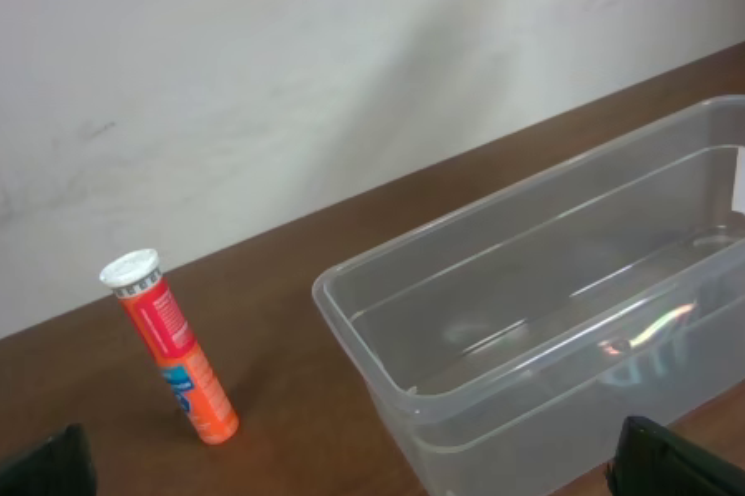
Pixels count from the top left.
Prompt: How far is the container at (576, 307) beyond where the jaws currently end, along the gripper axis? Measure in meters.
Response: 0.249 meters along the approach axis.

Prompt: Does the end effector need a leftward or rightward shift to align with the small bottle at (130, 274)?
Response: I'd say left.

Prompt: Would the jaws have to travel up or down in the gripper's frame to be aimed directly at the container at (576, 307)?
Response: You'd move down.

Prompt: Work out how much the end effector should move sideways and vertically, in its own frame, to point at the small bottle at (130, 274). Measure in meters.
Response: Move 0.124 meters left and 0.064 meters down.

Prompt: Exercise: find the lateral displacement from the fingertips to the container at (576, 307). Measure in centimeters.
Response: About 15.1 centimeters right.

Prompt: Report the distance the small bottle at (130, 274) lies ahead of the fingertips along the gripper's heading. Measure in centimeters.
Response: Looks like 18.8 centimeters.

